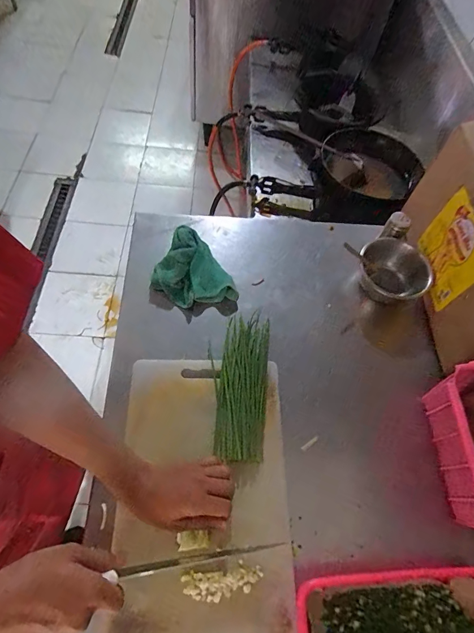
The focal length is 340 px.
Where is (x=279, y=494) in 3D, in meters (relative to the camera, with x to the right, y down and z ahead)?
(0.059, 0.245, 0.474)

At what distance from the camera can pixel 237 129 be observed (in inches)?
66.25

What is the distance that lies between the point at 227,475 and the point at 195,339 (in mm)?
218

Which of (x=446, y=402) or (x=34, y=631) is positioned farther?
(x=446, y=402)

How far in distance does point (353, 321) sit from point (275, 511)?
33.0 centimetres

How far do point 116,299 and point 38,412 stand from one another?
3.789 feet

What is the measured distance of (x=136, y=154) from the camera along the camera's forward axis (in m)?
1.89

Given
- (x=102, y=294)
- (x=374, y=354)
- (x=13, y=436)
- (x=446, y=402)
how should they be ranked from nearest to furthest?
(x=13, y=436) < (x=446, y=402) < (x=374, y=354) < (x=102, y=294)

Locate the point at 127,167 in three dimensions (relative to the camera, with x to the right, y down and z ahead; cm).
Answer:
(-59.0, -80.4, 184.9)

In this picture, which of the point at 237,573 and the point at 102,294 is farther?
the point at 102,294

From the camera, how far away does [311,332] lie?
2.017 ft

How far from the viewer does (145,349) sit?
21.79 inches

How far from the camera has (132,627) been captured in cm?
39.0

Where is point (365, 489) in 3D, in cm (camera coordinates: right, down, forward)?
(20.2, 27.2, 54.0)

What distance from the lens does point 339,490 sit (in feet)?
1.78

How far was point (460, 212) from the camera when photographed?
1.798ft

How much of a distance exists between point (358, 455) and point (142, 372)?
37.7 cm

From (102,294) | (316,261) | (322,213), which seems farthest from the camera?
(102,294)

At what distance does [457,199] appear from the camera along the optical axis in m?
0.55

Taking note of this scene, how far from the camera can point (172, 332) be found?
1.888ft

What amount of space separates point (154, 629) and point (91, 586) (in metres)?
0.13

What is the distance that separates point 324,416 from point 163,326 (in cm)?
31.9

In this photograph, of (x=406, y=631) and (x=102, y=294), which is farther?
(x=102, y=294)
